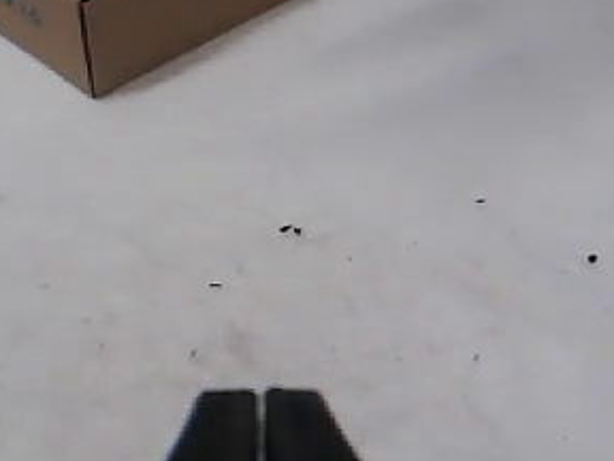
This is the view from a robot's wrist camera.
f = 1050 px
From the viewpoint of this photo, point <344, 291> is 365 mm away.
Of point <71, 159> and point <22, 415>, the one in front from the camera's view is point <22, 415>.
The nearer to the camera, of point <105, 7> and point <480, 412>, is point <480, 412>.
The picture puts the white cloth at <570, 97> at a depth of 449 mm.
A string stretched from point <246, 58> to the white cloth at <570, 97> would measure 141 mm.
As far as I can tell, point <384, 103> is 445 mm from the camera.
The vector from point <480, 412> to point <344, 291> has a length of 64 mm.
